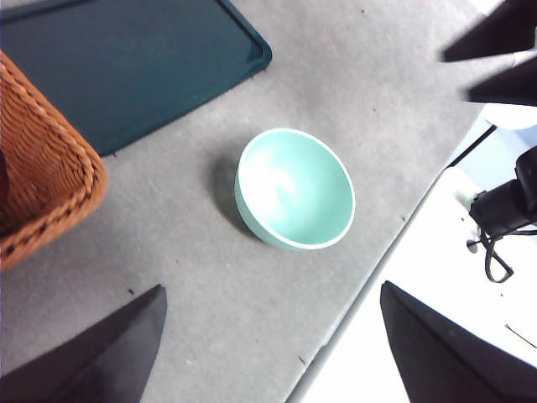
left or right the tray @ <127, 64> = Left.
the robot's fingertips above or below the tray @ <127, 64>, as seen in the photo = Below.
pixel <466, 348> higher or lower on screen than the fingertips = Lower.
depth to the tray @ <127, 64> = 379 mm.
